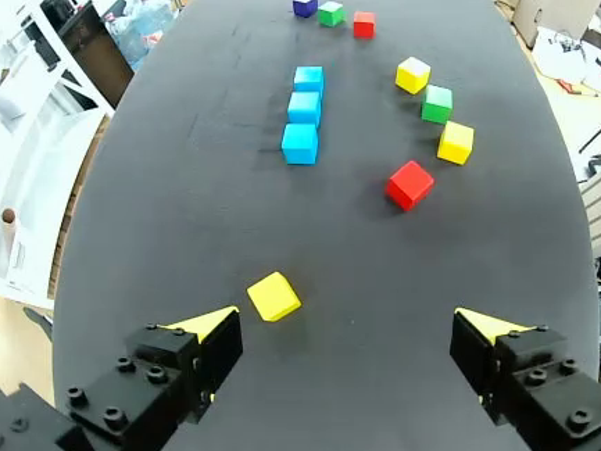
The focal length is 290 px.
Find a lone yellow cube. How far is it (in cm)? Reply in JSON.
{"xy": [274, 297], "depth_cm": 22.1}
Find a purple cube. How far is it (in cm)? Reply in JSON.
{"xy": [303, 4], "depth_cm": 39.4}
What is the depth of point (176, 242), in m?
0.268
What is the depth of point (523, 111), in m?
0.332
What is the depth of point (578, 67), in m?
1.330
